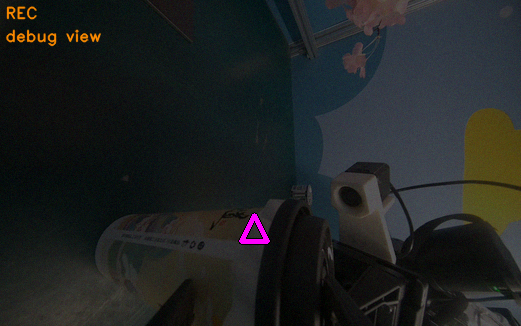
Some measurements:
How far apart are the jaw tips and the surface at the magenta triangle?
Looks like 0.026 m.

